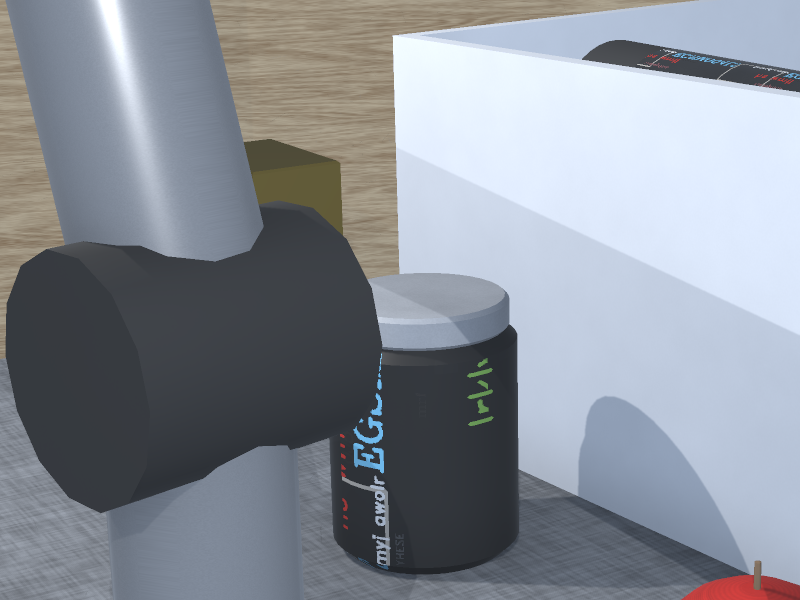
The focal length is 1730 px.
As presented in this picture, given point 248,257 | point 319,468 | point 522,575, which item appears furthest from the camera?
point 319,468

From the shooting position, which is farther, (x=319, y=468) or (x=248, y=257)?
(x=319, y=468)

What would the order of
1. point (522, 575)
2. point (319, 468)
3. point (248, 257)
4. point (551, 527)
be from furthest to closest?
point (319, 468) → point (551, 527) → point (522, 575) → point (248, 257)

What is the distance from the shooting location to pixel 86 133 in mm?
494

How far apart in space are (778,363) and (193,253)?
33.7 centimetres

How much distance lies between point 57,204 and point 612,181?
1.193 ft

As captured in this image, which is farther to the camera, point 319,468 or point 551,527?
point 319,468

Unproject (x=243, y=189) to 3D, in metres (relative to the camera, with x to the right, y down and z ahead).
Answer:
(-0.046, -0.033, 0.511)

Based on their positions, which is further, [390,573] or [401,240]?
[401,240]

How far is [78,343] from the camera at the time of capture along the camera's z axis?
1.610 feet

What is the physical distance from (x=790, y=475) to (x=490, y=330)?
0.477 ft

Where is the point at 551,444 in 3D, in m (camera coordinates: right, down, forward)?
(0.078, 0.074, 0.889)

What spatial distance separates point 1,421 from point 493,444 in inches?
14.09

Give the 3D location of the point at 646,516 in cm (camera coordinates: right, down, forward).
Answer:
(11.9, 10.5, 83.6)

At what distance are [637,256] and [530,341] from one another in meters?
0.100

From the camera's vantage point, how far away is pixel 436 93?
916 mm

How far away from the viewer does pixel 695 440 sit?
31.40 inches

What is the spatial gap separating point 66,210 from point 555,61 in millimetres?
379

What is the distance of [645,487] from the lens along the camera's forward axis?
2.733 feet

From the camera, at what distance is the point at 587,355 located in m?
0.851

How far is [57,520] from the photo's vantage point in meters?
0.866

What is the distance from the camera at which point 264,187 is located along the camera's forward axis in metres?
2.630

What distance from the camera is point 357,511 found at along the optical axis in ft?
2.598
